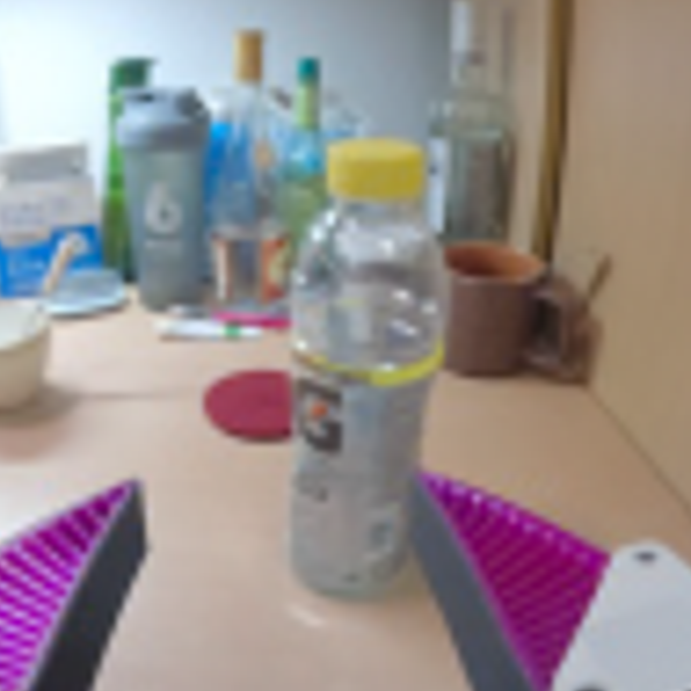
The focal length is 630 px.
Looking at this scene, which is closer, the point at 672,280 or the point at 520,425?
the point at 672,280

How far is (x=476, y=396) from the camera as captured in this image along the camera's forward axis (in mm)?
534

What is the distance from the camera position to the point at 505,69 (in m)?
0.598

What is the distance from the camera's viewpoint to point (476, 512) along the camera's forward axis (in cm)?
13.3

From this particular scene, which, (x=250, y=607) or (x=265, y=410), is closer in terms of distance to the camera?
(x=250, y=607)

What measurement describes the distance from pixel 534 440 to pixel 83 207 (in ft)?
1.685

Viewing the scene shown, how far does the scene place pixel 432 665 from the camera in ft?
0.967

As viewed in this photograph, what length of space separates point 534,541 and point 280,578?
25.8cm

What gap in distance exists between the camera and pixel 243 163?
1.935 ft

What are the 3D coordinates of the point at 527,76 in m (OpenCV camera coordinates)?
(0.181, -0.250, 0.555)

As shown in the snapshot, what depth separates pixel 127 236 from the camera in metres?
0.683

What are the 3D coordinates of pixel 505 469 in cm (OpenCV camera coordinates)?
(11.6, 9.2, 44.7)

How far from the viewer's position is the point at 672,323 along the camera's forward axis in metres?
0.417

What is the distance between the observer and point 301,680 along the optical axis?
28.3 centimetres

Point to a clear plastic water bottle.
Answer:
[360, 381]

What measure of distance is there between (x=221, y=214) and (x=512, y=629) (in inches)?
22.25

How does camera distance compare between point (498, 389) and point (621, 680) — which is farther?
point (498, 389)

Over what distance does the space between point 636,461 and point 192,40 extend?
0.747m
